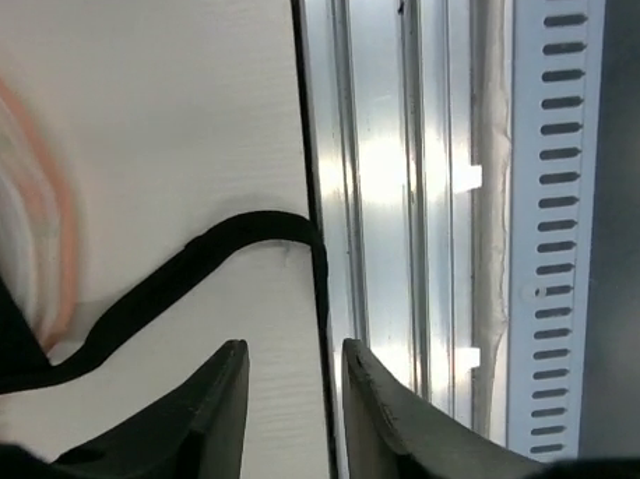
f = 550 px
**Question:** Is 4cm of forward travel too little to carry the fingertips to the point where they line up with the strap seen at [162, 289]? Write 1 for yes and 0 for no.
**Answer:** 1

**Question:** What sideways direction in this view does the strap seen at [162, 289] need to be moved for it to be in line with the gripper?
**Answer:** right

